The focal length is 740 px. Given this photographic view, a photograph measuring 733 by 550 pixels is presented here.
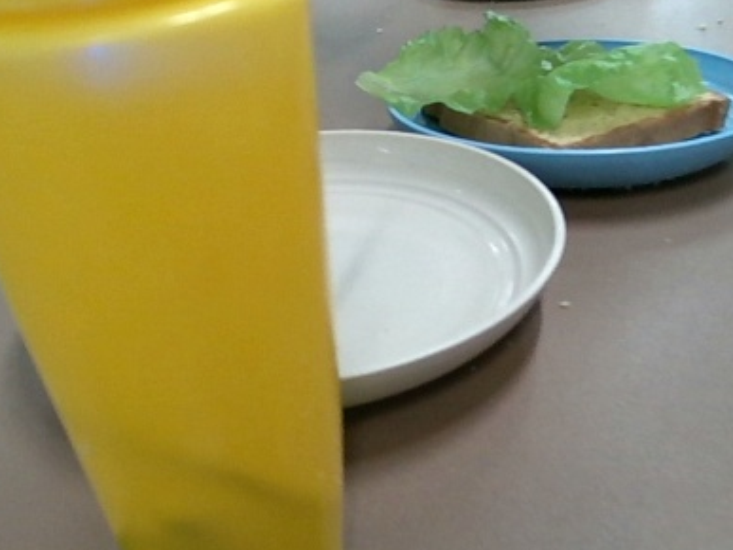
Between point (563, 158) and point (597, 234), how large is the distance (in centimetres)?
3.5

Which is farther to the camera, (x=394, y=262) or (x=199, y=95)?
(x=394, y=262)

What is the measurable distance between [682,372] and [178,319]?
0.19 m

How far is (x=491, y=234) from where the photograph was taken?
0.29 m

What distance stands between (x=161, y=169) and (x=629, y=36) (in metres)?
0.57

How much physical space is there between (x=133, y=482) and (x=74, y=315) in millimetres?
29

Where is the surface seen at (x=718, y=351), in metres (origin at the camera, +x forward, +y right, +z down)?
(0.235, 0.112, 0.025)

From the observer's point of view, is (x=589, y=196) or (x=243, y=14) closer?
(x=243, y=14)

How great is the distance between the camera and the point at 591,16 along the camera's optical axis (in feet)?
2.08

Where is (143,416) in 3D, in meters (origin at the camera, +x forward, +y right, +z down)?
(0.094, -0.029, 0.018)

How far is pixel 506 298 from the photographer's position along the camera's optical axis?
25.0cm

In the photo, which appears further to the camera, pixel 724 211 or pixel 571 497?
pixel 724 211

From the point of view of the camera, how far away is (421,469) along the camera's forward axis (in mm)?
198

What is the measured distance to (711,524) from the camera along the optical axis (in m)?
0.18

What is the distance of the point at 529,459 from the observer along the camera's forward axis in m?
0.20

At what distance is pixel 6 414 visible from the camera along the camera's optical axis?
0.23 metres

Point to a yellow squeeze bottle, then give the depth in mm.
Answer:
(169, 302), 85 mm

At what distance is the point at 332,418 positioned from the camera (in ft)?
0.37
